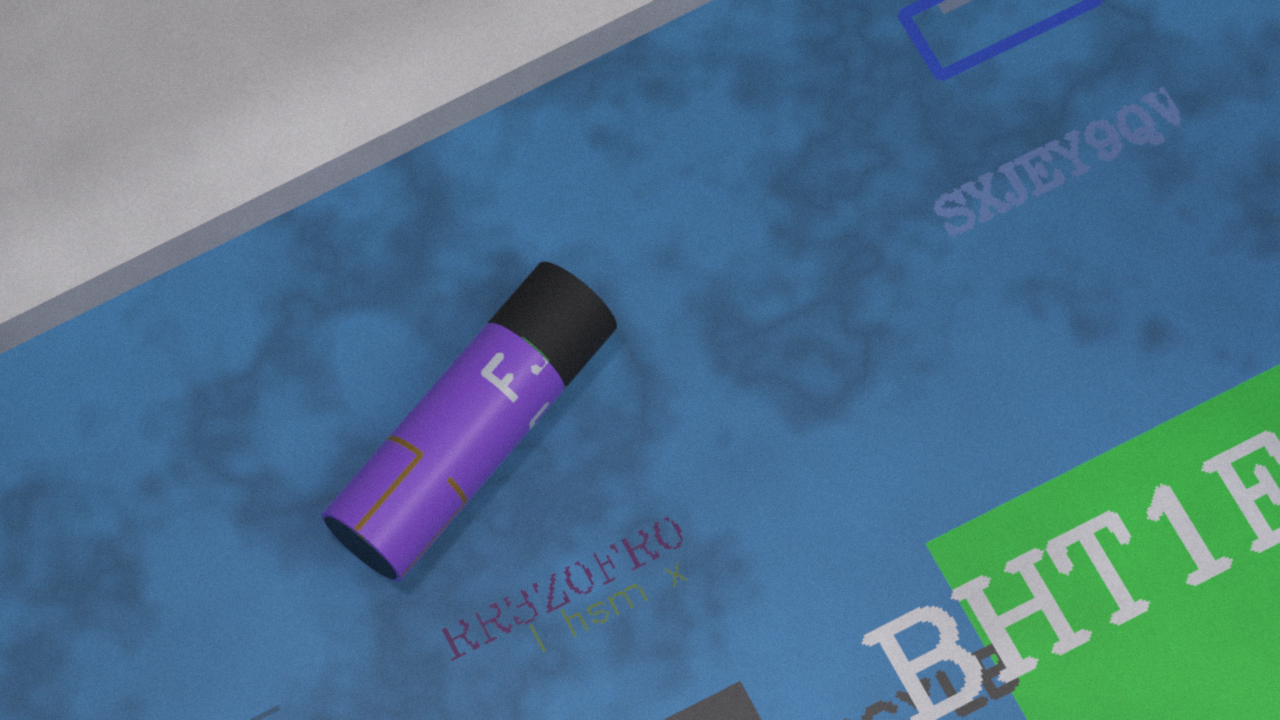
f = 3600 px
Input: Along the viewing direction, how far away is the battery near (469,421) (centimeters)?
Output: Maybe 72.2 cm.
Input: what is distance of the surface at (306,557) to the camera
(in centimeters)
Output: It's roughly 73.4 cm from the lens.
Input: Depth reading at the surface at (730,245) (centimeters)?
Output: I'd estimate 75.7 cm.
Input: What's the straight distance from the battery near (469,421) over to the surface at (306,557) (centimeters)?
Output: Close to 4.6 cm.
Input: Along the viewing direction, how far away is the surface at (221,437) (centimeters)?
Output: Maybe 74.4 cm.
